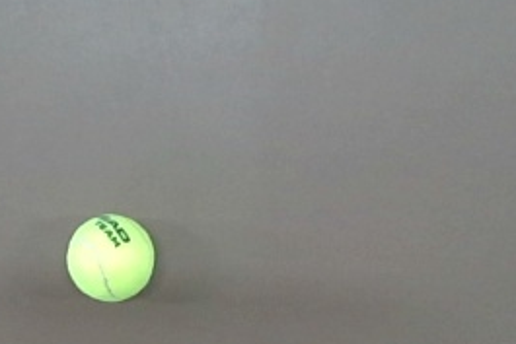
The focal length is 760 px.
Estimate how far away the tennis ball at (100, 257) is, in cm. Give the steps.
Actual size ≈ 6.5 cm
Edges: (67, 257), (154, 257)
Apparent size = 154 - 67 = 87 px
Distance = focal length × actual size / apparent size = 760 × 6.5 / 87 = 56.8 cm
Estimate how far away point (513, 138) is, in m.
0.587
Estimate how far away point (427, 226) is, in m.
0.598
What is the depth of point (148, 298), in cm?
61.0
